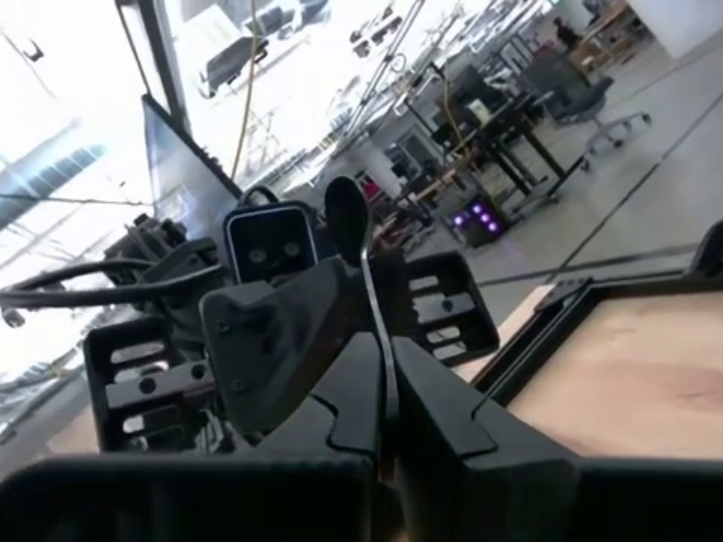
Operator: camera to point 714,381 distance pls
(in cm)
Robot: about 37.7 centimeters
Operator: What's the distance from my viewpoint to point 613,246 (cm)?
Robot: about 298.9 centimeters
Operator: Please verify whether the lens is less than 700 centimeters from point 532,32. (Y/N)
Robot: Y
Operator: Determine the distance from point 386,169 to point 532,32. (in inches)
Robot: about 75.7 inches
